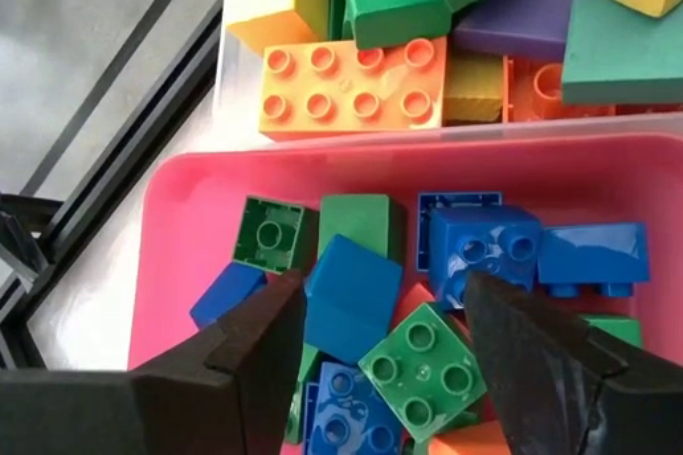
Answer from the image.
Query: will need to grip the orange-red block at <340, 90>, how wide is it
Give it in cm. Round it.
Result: 3
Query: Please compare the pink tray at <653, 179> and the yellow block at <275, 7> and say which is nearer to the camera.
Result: pink tray
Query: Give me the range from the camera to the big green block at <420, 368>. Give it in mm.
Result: 136
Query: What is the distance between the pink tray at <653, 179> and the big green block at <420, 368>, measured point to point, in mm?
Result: 89
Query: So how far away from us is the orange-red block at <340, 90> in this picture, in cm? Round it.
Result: 14
